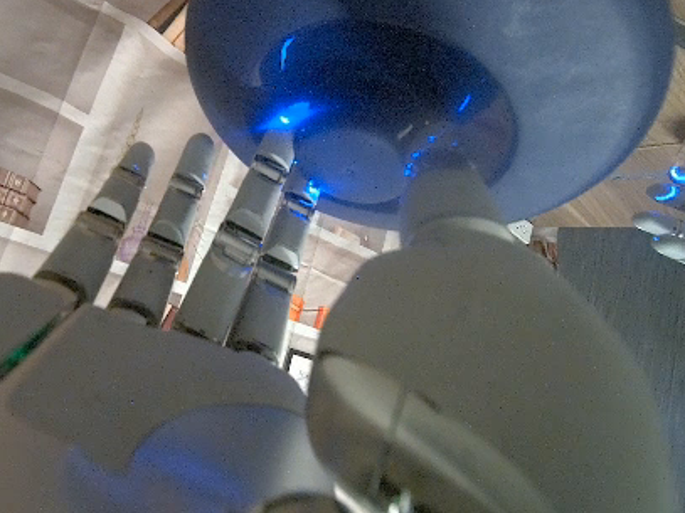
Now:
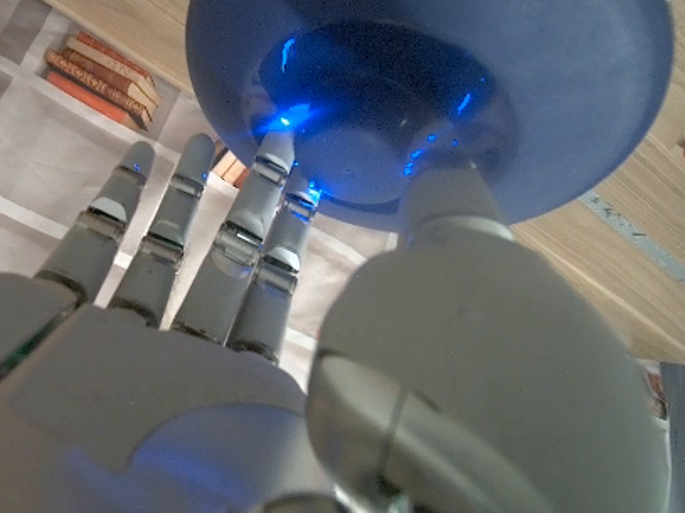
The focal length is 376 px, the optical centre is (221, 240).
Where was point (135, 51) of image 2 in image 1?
out of view
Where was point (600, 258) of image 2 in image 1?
hidden
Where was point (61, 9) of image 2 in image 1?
out of view
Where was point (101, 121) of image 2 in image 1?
out of view
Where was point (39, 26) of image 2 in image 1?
out of view
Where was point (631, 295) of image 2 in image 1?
hidden
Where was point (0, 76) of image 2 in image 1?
out of view
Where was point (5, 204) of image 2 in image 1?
out of view
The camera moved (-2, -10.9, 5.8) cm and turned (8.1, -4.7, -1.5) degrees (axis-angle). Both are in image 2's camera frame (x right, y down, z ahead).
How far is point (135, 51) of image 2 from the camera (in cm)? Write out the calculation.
In image 1: out of view, so can't triangulate
Estimated depth ≈ 49.2 cm
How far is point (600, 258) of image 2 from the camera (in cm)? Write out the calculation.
In image 1: hidden, so can't triangulate
Estimated depth ≈ 50.7 cm
